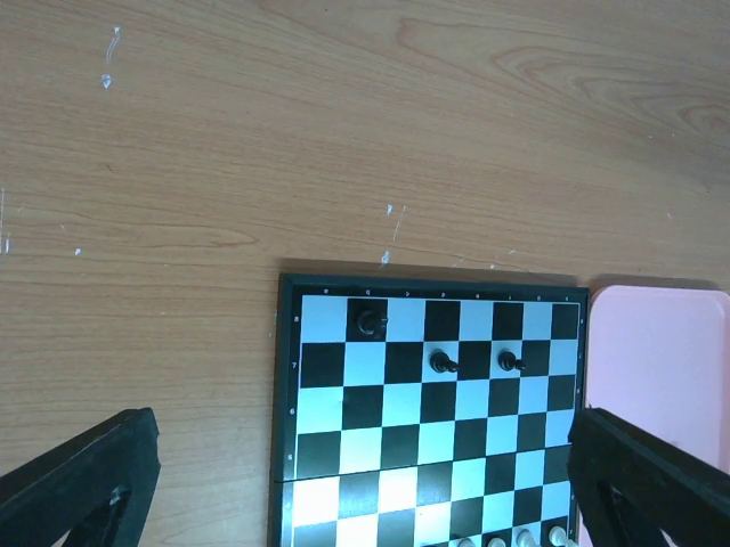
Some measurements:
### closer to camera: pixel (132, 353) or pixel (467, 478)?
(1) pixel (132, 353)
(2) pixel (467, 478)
1

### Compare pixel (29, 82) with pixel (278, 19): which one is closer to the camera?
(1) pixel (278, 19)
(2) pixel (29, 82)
2

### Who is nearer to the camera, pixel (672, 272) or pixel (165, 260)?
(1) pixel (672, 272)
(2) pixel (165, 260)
2

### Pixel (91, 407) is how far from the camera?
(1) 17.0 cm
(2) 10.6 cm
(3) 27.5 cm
3

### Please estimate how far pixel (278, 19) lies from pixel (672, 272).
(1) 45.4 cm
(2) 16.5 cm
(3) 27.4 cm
1

